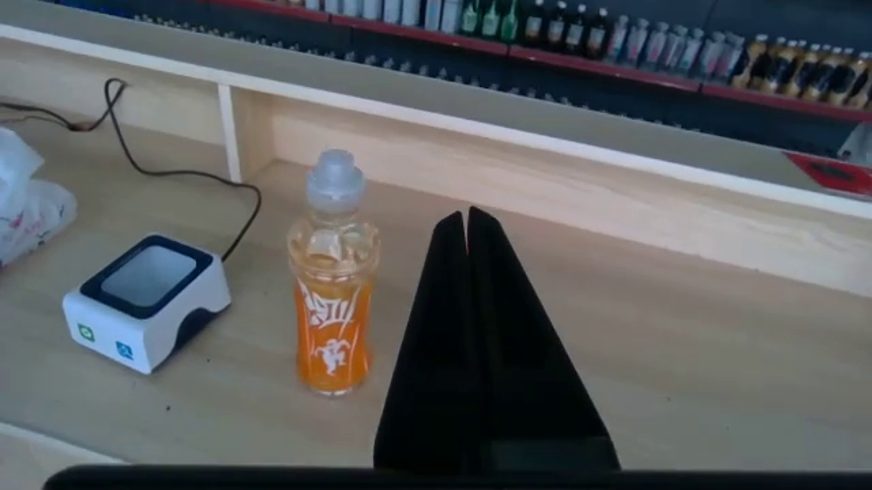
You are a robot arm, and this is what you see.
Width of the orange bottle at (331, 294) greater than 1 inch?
Yep.
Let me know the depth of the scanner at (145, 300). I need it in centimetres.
38.8 centimetres.
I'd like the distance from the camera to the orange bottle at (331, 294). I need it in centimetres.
31.9 centimetres.
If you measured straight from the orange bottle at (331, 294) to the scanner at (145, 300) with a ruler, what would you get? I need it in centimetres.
19.3 centimetres.
